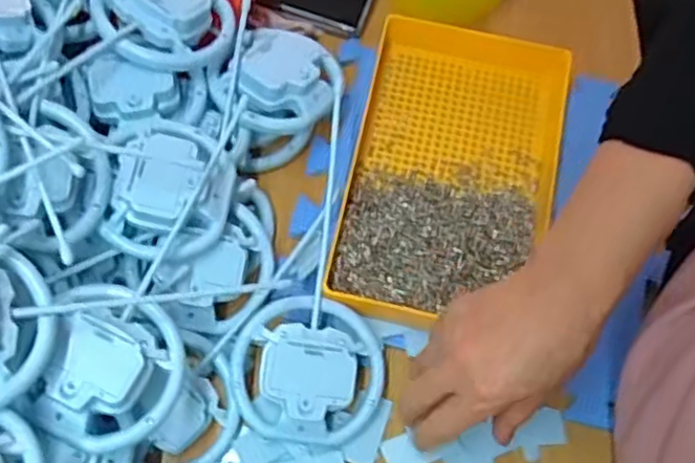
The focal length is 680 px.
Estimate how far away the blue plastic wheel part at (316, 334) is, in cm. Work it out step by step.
Endpoints: (337, 93), (335, 449)
Physical span ≈ 25.6 cm
Apparent span = √((337 - 335)² + (449 - 93)²) = 356 px
Distance = focal length × physical span / apparent span = 680 × 25.6 / 356 = 48.9 cm
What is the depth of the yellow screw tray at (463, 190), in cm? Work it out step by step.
Endpoints: (485, 31), (421, 327)
Physical span ≈ 22.5 cm
Apparent span = √((485 - 421)² + (327 - 31)²) = 303 px
Distance = focal length × physical span / apparent span = 680 × 22.5 / 303 = 50.5 cm
